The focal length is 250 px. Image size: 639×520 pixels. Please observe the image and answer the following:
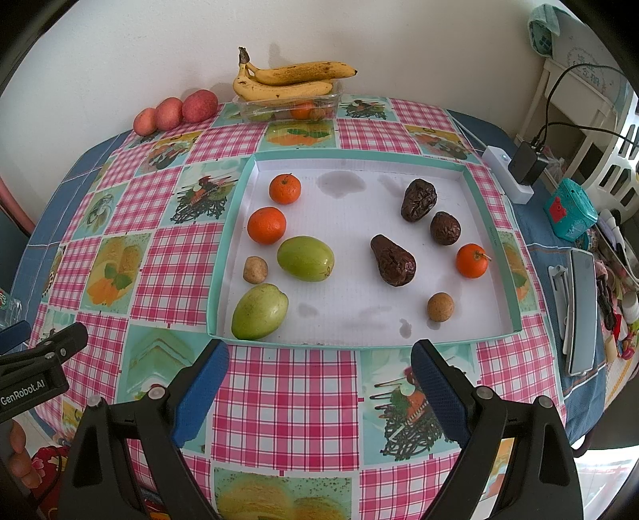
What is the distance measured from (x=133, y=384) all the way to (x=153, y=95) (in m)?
0.640

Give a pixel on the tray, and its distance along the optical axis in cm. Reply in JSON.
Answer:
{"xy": [359, 154], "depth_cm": 28.0}

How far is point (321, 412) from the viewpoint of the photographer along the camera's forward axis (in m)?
0.176

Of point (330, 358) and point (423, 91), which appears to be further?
point (423, 91)

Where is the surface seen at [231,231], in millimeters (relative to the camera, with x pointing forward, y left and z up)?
(238, 89, 45)

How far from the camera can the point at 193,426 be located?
0.065 metres

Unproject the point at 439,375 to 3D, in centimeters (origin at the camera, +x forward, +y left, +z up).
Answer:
(7.7, -4.4, -3.7)

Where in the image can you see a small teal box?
(570, 214)

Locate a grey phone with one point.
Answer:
(580, 316)

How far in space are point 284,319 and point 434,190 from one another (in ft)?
0.693

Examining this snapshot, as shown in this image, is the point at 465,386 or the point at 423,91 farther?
the point at 423,91

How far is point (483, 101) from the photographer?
1.248 feet

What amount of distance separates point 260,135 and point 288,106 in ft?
0.220

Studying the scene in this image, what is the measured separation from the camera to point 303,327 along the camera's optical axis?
21.1 cm

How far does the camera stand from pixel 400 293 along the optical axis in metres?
0.222

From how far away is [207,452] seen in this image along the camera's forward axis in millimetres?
153

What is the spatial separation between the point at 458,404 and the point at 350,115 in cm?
46.5

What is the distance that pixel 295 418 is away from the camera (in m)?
0.173

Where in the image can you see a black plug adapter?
[526, 163]

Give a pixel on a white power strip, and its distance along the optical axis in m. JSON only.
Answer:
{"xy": [507, 174], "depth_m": 0.286}

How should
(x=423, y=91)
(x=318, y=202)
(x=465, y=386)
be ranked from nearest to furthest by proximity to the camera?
(x=465, y=386)
(x=318, y=202)
(x=423, y=91)

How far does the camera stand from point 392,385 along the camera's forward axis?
0.186 metres
